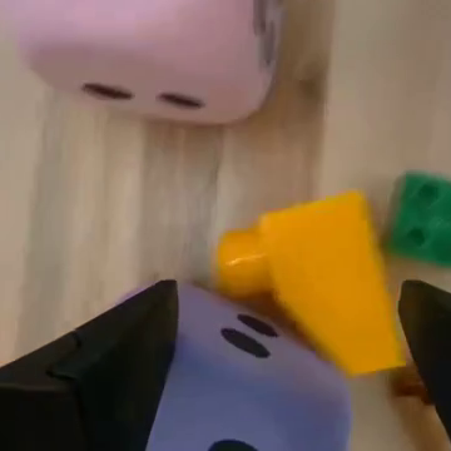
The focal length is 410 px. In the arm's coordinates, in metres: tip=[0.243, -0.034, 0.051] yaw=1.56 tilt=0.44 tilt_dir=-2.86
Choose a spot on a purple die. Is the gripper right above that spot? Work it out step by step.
Purple die: pixel (244, 375)
Spot straight below the gripper: (300, 290)
Offset right in the picture ≈ -0.013 m
Offset up in the picture ≈ -0.017 m
Picture right, in the arm's axes = (cos(yaw), sin(yaw)) = (cos(1.56), sin(1.56)) = (0.011, 1.000)
Picture up, in the arm's axes = (-sin(yaw), cos(yaw)) = (-1.000, 0.011)
Move = offset right × picture right + offset up × picture up = -0.013 × (0.011, 1.000) + (-0.017) × (-1.000, 0.011) = (0.017, -0.013) m
Target = tip + move = (0.243, -0.034) + (0.017, -0.013) = (0.260, -0.047) m
Length of the move = √(0.017² + (-0.013)²) = 0.021 m
Lined up (within 0.02 m)? 0.021 ≥ 0.02, so no
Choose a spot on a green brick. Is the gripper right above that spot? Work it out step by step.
Green brick: pixel (440, 219)
Spot straight below the gripper: (300, 290)
Offset right in the picture ≈ 0.051 m
Offset up in the picture ≈ 0.026 m
Picture right, in the arm's axes = (cos(yaw), sin(yaw)) = (cos(1.56), sin(1.56)) = (0.011, 1.000)
Picture up, in the arm's axes = (-sin(yaw), cos(yaw)) = (-1.000, 0.011)
Move = offset right × picture right + offset up × picture up = 0.051 × (0.011, 1.000) + 0.026 × (-1.000, 0.011) = (-0.025, 0.051) m
Target = tip + move = (0.243, -0.034) + (-0.025, 0.051) = (0.218, 0.017) m
Length of the move = √((-0.025)² + 0.051²) = 0.057 m
Lined up (within 0.02 m)? 0.057 ≥ 0.02, so no
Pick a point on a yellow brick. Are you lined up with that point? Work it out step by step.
Yellow brick: pixel (325, 295)
Spot straight below the gripper: (300, 290)
Offset right in the picture ≈ 0.008 m
Offset up in the picture ≈ -0.001 m
Picture right, in the arm's axes = (cos(yaw), sin(yaw)) = (cos(1.56), sin(1.56)) = (0.011, 1.000)
Picture up, in the arm's axes = (-sin(yaw), cos(yaw)) = (-1.000, 0.011)
Move = offset right × picture right + offset up × picture up = 0.008 × (0.011, 1.000) + (-0.001) × (-1.000, 0.011) = (0.001, 0.008) m
Target = tip + move = (0.243, -0.034) + (0.001, 0.008) = (0.244, -0.026) m
Length of the move = √(0.001² + 0.008²) = 0.008 m
Lined up (within 0.02 m)? 0.008 < 0.02, so yes
